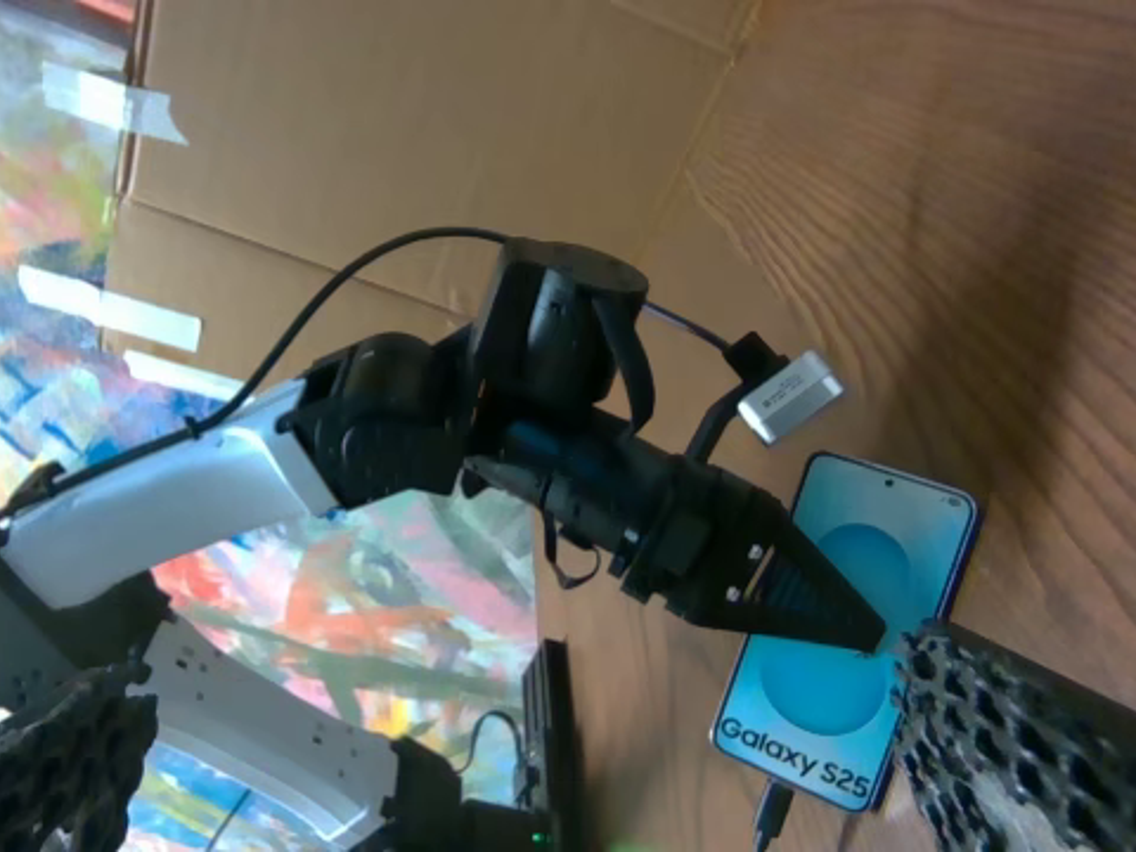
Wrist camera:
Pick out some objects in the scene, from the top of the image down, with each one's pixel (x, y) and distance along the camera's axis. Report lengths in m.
1. cardboard sheet: [323, 133]; 0.836 m
2. blue smartphone: [820, 720]; 0.334 m

